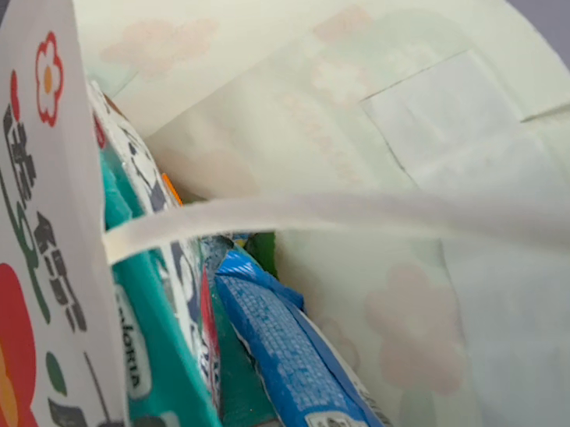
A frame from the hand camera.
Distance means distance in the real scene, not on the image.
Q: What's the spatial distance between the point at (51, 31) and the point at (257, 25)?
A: Approx. 79 millimeters.
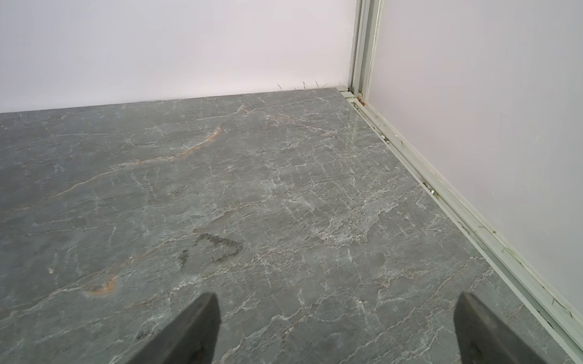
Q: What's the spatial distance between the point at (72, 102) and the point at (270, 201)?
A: Approx. 367 millimeters.
